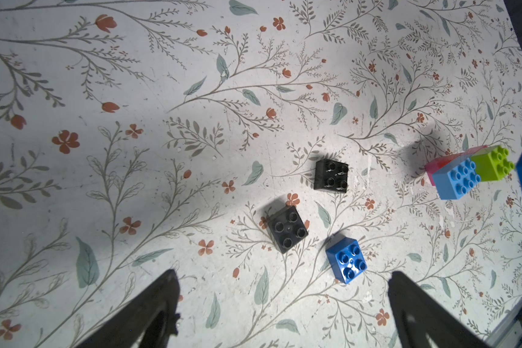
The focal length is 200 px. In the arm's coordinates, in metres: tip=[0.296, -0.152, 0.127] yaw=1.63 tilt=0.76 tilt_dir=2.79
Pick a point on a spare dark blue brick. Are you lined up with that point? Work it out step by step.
Spare dark blue brick: pixel (347, 259)
Where the gripper would land if lowered vertically: (248, 246)
Offset right in the image ≈ 0.097 m
Offset up in the image ≈ -0.014 m
Image right, in the arm's axes = (cos(yaw), sin(yaw)) = (cos(1.63), sin(1.63)) = (-0.059, 0.998)
Image up, in the arm's axes = (-sin(yaw), cos(yaw)) = (-0.998, -0.059)
Move = offset right × image right + offset up × image up = 0.097 × (-0.059, 0.998) + (-0.014) × (-0.998, -0.059) = (0.008, 0.098) m
Goal = tip + move = (0.296, -0.152) + (0.008, 0.098) = (0.304, -0.054) m
Length of the move = √(0.008² + 0.098²) = 0.098 m
Lined up (within 0.02 m)? 0.098 ≥ 0.02, so no
